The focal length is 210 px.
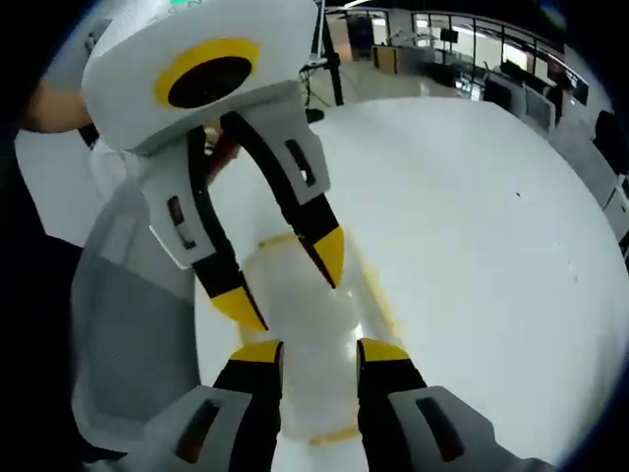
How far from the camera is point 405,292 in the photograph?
0.214m

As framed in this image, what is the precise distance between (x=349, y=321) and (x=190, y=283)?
10.10 inches

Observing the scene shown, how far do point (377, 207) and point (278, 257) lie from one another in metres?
0.154

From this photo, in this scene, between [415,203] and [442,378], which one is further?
[415,203]

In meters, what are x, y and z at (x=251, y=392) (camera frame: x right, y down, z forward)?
(-0.025, 0.057, 0.060)

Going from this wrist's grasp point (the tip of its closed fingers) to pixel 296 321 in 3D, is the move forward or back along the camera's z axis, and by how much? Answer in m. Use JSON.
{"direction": "forward", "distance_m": 0.091}

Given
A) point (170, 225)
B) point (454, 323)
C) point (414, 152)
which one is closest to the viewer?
point (170, 225)

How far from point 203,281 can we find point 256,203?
0.838 feet

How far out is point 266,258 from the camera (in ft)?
0.889

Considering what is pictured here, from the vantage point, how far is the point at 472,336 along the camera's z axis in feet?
0.544

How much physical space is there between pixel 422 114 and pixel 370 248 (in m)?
0.475

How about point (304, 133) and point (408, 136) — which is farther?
point (408, 136)

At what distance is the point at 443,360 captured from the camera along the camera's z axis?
0.162 metres

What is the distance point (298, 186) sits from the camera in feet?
0.358

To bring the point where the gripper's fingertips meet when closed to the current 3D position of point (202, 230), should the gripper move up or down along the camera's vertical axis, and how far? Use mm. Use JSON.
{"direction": "up", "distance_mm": 61}

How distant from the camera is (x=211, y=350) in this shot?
0.210m

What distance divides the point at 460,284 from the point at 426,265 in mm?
52

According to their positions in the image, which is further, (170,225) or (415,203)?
(415,203)

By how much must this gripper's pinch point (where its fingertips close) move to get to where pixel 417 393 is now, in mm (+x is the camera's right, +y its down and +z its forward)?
(23, -3, -76)

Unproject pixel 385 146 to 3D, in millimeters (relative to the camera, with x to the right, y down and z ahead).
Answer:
(137, -192, 372)

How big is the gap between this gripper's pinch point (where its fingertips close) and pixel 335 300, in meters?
0.098

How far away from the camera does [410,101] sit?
518mm

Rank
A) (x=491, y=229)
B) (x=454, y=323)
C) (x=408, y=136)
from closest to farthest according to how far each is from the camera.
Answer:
(x=454, y=323) < (x=491, y=229) < (x=408, y=136)

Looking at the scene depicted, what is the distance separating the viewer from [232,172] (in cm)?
41.1

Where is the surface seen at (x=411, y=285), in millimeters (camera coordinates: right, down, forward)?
(106, 50, 217)

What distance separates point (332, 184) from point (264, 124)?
0.812ft

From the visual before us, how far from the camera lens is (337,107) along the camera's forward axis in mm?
530
